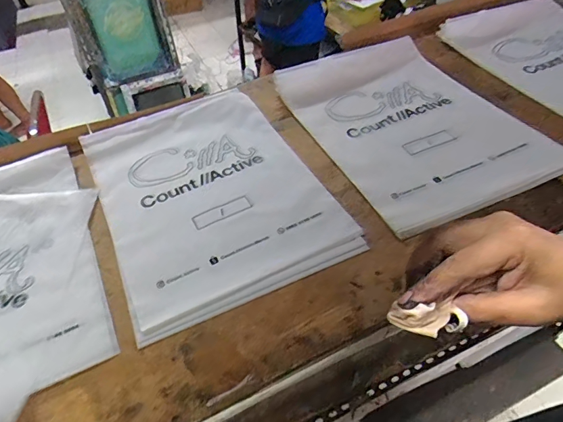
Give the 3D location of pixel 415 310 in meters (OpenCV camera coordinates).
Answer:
(0.095, 0.072, 0.290)

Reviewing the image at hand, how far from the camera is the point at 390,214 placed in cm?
48.6

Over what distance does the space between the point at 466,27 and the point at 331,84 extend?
276mm

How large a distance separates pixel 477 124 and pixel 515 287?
0.36 m

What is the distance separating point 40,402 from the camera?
347 millimetres

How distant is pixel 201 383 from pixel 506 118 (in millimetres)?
559

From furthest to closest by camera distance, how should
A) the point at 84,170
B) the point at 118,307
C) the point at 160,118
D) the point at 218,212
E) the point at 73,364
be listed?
the point at 160,118
the point at 84,170
the point at 218,212
the point at 118,307
the point at 73,364

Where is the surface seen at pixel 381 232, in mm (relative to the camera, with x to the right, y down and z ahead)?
(116, 25, 471)

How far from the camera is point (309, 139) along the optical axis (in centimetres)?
59.4

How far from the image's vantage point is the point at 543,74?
0.69 m

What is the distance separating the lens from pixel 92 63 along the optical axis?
2.19m

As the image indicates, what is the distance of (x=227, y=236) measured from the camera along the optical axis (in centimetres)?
47.4

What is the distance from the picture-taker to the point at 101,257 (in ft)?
1.49

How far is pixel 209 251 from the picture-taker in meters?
0.46

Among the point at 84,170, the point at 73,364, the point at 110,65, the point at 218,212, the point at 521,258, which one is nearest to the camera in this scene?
the point at 521,258

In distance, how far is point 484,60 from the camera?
729 mm

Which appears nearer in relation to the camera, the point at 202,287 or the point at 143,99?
the point at 202,287

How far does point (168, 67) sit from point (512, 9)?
6.261 ft

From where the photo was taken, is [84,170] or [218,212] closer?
[218,212]

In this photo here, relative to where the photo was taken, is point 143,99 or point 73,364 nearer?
point 73,364

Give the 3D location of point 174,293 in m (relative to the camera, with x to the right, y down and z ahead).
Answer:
(-0.117, 0.090, 0.423)

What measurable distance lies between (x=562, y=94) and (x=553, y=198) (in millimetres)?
244

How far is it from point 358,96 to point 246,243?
331 millimetres
